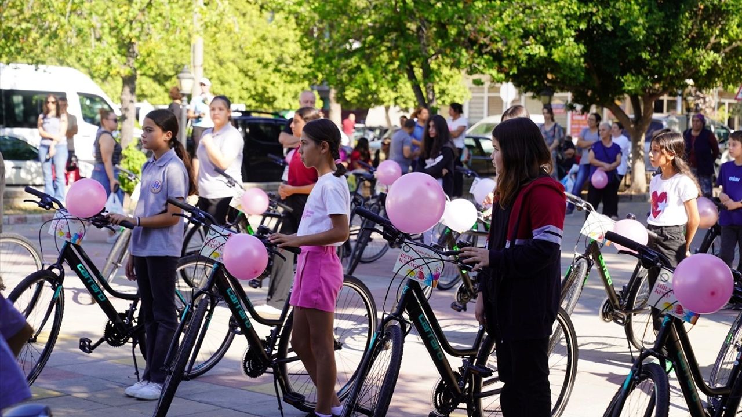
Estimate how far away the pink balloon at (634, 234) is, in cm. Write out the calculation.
Edge pixels: (612, 231), (648, 232)
Physical size ~ 23.7 cm
Size in pixels = sqrt((648 - 612)**2 + (232 - 231)**2) = 36 px
Focal length ~ 1000 px
Depth = focal length * physical size / size in pixels = 1000 * 23.7 / 36 = 658.3 cm
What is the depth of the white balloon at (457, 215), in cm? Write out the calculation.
Edge pixels: (441, 217), (477, 217)
Physical size ~ 26.4 cm
Size in pixels = 477 - 441 = 36 px
Depth = focal length * physical size / size in pixels = 1000 * 26.4 / 36 = 733.3 cm
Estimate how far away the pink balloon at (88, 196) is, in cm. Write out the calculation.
Edge pixels: (65, 197), (107, 197)
Physical size ~ 26.1 cm
Size in pixels = 107 - 65 = 42 px
Depth = focal length * physical size / size in pixels = 1000 * 26.1 / 42 = 621.4 cm
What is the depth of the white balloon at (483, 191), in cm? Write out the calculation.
Edge pixels: (482, 178), (482, 204)
Physical size ~ 22.8 cm
Size in pixels = 204 - 178 = 26 px
Depth = focal length * physical size / size in pixels = 1000 * 22.8 / 26 = 876.9 cm
